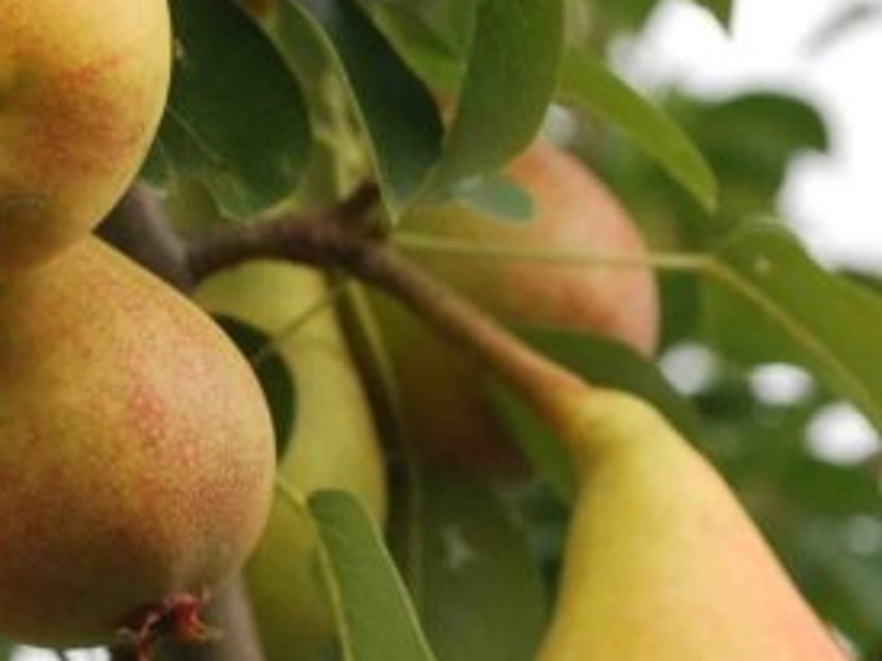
Looking at the pear stem @ (399, 280), how wide is it (centimetres)? Return JSON.
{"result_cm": 0.7}

Give me a length estimate for the pear stem @ (399, 280). I need it in centimetres. Return JSON.
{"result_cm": 6.8}

Give me the range from the camera to the pear stem @ (399, 280). I need it in centimetres. Return JSON.
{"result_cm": 90.9}

